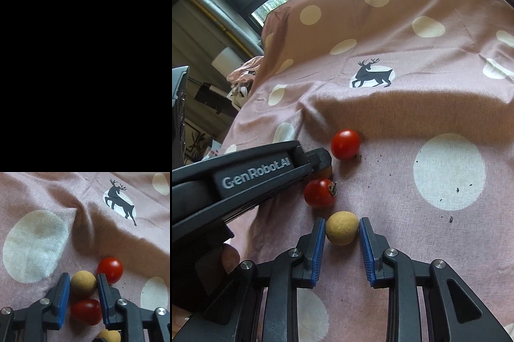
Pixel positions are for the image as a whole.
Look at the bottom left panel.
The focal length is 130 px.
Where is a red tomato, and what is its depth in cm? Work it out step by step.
Pixel: (110, 269)
Endpoints: (100, 260), (120, 277)
Span in pixels = sqrt((120 - 100)^2 + (277 - 260)^2) = 26 px
Real span ≈ 2.8 cm
Distance from the camera = focal length * real span / span in pixels = 130 * 2.8 / 26 = 14.0 cm
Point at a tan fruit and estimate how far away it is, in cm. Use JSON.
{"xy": [84, 281], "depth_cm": 11.3}
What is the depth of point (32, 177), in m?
0.16
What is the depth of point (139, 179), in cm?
26.4
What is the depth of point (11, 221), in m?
0.12
